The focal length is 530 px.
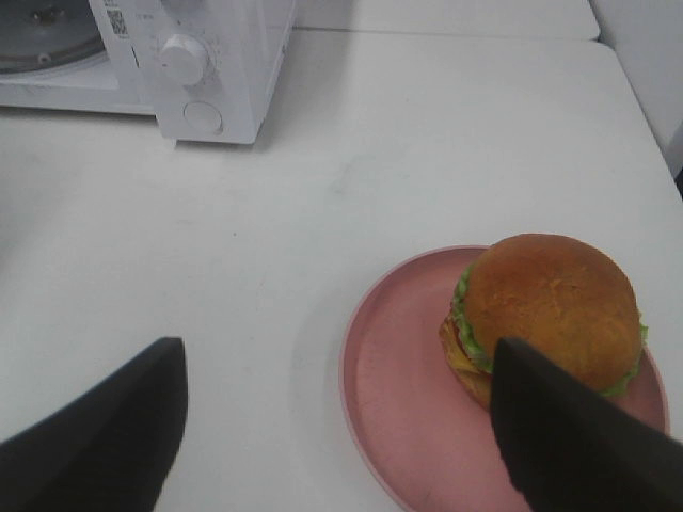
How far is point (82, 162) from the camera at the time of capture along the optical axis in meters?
0.528

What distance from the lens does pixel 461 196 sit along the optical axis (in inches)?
19.50

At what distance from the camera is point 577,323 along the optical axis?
274 mm

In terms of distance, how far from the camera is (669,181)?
1.673 feet

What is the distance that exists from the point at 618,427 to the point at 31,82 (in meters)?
0.569

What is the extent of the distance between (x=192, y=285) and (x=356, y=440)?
187 mm

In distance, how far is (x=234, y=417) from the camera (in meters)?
0.362

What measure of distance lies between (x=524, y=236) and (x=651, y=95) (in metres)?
0.371

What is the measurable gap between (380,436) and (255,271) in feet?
0.554

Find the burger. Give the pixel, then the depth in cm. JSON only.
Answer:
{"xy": [544, 304], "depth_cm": 28.4}

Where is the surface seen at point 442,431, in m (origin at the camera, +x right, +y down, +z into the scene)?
(0.065, 0.127, 0.347)

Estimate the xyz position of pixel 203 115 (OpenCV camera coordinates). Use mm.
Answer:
(-129, -112, 500)

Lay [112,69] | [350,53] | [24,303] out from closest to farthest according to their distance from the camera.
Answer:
[24,303], [112,69], [350,53]

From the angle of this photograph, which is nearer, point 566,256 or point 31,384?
point 566,256

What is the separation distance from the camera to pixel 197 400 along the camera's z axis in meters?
0.370

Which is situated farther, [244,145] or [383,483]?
[244,145]

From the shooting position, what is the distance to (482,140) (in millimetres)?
549

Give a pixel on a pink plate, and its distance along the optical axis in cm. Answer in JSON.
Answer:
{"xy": [395, 384], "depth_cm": 36.7}

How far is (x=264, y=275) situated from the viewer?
0.437 metres
